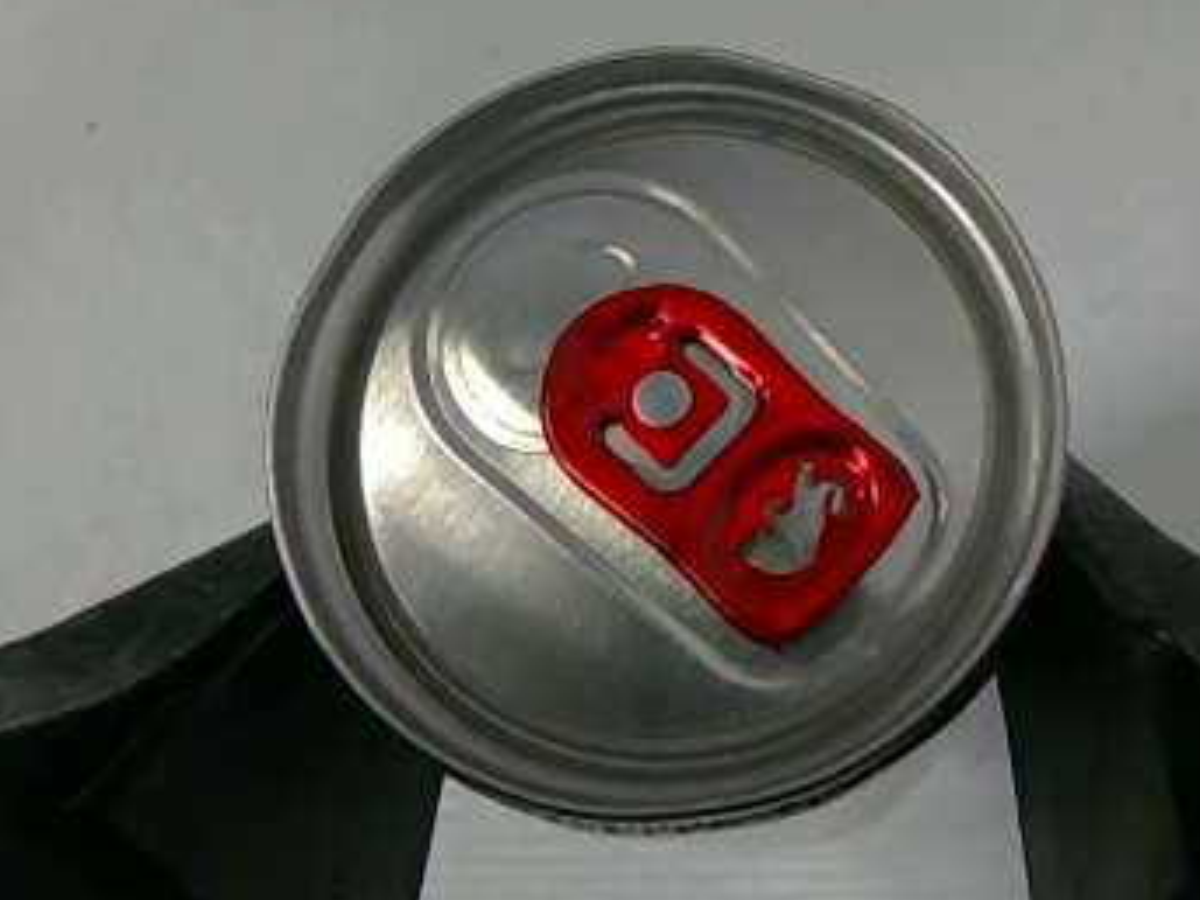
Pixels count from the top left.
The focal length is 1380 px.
the can near (669, 393) grasp width:
0.05 m
distance camera to the can near (669, 393):
0.09 m
